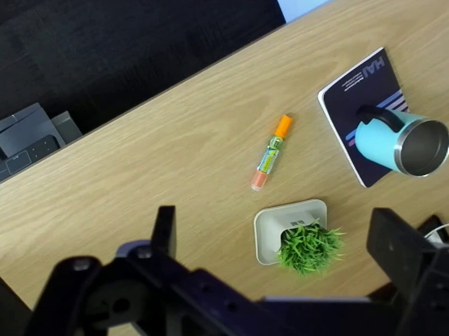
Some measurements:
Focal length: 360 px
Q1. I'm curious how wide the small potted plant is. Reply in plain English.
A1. A gripper closing on the small potted plant needs an opening of about 10.0 centimetres.

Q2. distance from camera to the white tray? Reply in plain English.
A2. The z-distance from the camera to the white tray is 64.8 centimetres.

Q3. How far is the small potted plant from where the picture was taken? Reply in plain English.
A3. The distance between the lens and the small potted plant is 58.2 centimetres.

